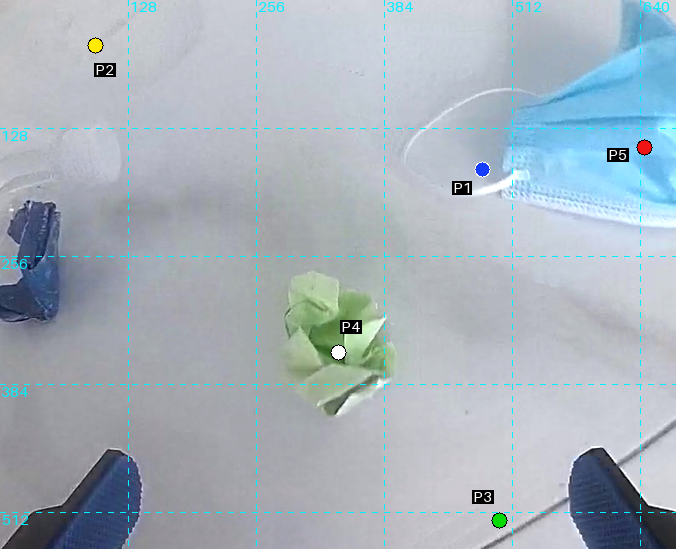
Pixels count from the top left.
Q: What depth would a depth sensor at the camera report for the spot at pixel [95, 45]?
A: 13.1 inches.
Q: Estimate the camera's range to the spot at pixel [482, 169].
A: 8.7 inches.
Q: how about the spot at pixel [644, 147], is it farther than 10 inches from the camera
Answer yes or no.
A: No.
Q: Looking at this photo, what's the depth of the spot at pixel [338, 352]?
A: 6.4 inches.
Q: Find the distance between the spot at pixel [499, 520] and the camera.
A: 6.0 inches.
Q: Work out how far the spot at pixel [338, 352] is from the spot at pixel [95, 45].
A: 12.4 inches.
